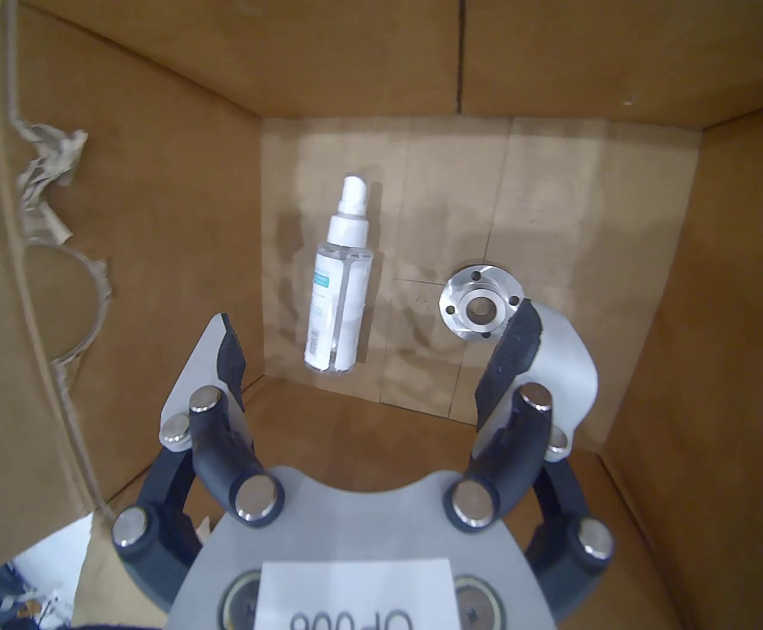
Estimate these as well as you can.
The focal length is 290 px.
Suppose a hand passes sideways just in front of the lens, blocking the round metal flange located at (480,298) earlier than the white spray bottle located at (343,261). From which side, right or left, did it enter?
right
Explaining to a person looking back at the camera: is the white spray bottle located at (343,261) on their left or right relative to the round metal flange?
right
